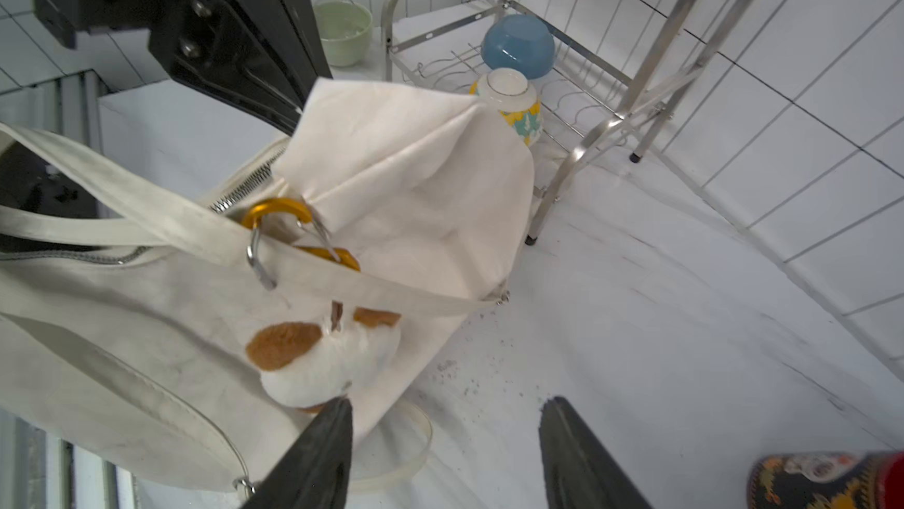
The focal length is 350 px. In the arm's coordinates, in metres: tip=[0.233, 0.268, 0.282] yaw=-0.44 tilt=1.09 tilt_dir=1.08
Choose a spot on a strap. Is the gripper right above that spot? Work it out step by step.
Strap: pixel (202, 233)
Going straight down, the gripper lands at: (417, 465)
Gap right in the picture: about -0.078 m
Gap up in the picture: about 0.044 m
Picture right, in the arm's axes = (cos(yaw), sin(yaw)) = (cos(-0.44), sin(-0.44)) = (0.905, -0.426)
Picture up, in the arm's axes = (-sin(yaw), cos(yaw)) = (0.426, 0.905)
Move = gap right * picture right + gap up * picture up = -0.078 * (0.905, -0.426) + 0.044 * (0.426, 0.905) = (-0.052, 0.073) m
Target = tip + move = (0.233, 0.268) + (-0.052, 0.073) = (0.181, 0.341) m
Length of the move = sqrt((-0.052)^2 + 0.073^2) = 0.090 m
Lined up (within 0.02 m)? 0.090 >= 0.02, so no
